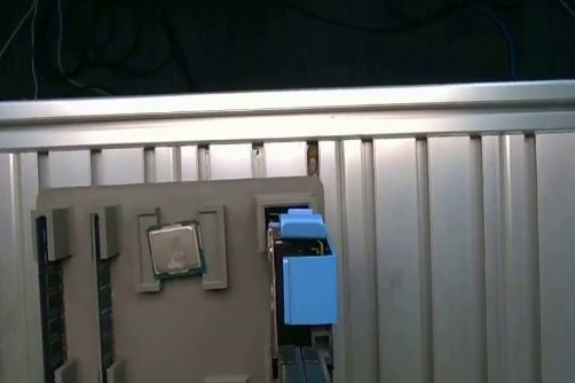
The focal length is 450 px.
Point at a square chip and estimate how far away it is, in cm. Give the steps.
Position in the image: (176, 255)
Opposite edges: (172, 223), (179, 275)
Span in pixels = √((179 - 172)² + (275 - 223)²) = 52 px
True span ≈ 3.7 cm
Distance = focal length × true span / span in pixels = 450 × 3.7 / 52 = 32.0 cm
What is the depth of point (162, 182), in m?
0.325
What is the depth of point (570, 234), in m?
0.329
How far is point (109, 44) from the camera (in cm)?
114.9
